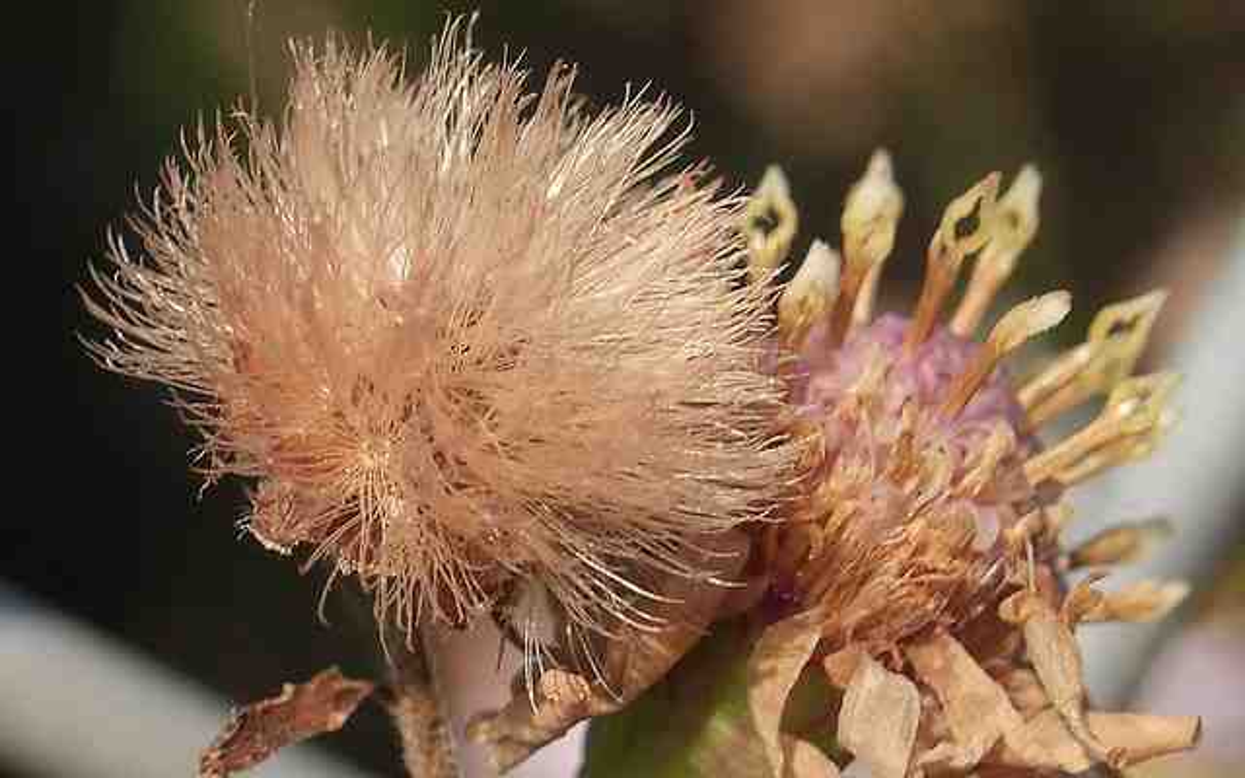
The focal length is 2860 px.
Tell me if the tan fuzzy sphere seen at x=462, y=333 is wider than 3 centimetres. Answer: Nope.
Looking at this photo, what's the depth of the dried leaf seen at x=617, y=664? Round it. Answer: 6 centimetres.
